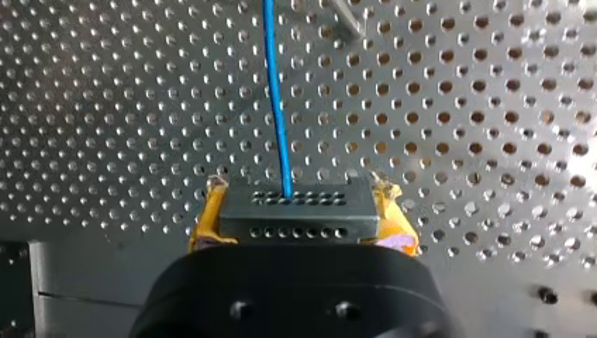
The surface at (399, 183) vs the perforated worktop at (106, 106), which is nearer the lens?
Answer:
Looks like the surface at (399, 183).
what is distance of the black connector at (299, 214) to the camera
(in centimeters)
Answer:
It's about 11.0 cm away.
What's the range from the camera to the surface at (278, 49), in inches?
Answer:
Maybe 11.9 in.
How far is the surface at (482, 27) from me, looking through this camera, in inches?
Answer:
It's 10.5 in away.
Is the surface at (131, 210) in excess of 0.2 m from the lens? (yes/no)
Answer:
yes
